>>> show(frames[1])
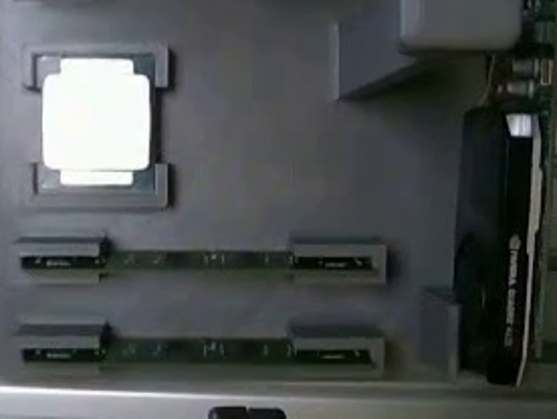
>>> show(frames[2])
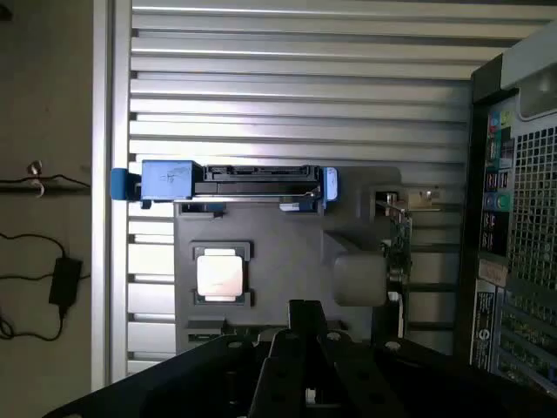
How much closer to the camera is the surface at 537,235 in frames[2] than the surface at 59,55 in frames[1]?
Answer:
6.3 centimetres
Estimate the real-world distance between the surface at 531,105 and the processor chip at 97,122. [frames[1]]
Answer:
15.7 centimetres
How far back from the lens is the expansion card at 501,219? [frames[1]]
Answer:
26.5 centimetres
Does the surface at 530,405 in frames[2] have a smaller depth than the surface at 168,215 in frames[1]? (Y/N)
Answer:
Y
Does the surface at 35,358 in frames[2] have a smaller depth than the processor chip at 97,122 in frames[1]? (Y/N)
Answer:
N
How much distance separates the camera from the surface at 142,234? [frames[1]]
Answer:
32.2 centimetres
